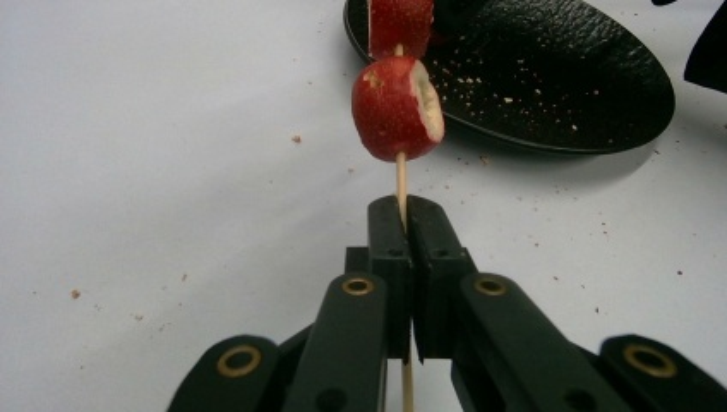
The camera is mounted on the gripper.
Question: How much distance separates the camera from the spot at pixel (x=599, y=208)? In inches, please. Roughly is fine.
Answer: 7in

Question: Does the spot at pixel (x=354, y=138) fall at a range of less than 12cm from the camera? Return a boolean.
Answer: False

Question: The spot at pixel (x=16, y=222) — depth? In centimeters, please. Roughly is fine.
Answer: 14cm

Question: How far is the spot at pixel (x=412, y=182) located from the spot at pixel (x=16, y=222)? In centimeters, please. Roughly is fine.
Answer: 16cm

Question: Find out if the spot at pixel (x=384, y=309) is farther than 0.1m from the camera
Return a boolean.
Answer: False

